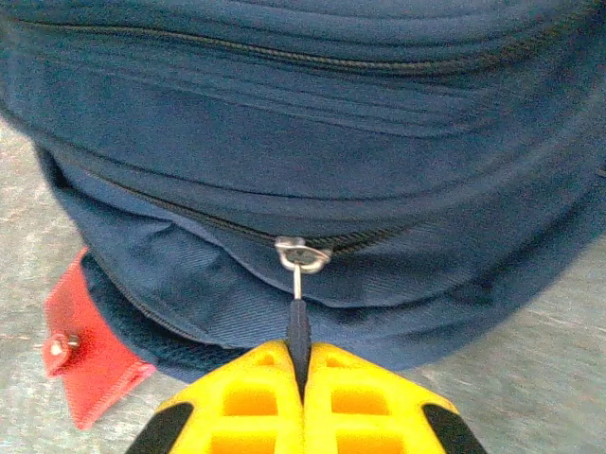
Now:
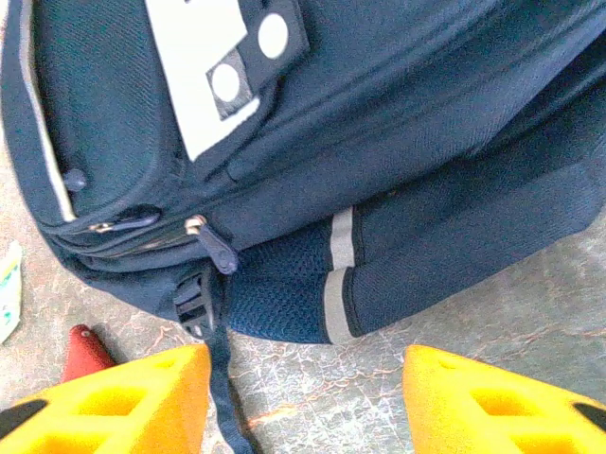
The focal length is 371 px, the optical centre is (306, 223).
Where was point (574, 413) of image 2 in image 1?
on the gripper
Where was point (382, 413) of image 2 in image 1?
out of view
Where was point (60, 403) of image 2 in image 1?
on the gripper
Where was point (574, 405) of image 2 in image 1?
on the gripper
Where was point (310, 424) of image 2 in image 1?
out of view
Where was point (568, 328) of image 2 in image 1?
out of view
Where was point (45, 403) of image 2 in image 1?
on the gripper
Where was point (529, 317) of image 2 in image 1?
out of view
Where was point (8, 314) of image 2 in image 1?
out of view
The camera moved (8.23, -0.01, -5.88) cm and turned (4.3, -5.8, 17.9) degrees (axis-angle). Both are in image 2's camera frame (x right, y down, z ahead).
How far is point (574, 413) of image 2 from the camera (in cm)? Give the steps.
Same point in image 1: it moves with the camera, so can't triangulate
Depth: about 6.0 cm
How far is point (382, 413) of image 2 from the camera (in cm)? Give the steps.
Same point in image 1: out of view, so can't triangulate
Depth: about 18.6 cm
